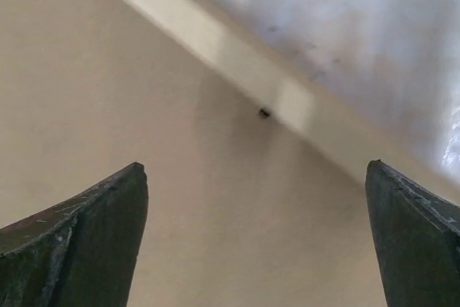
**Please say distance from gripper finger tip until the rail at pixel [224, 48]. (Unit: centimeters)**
It measures 5 centimeters.

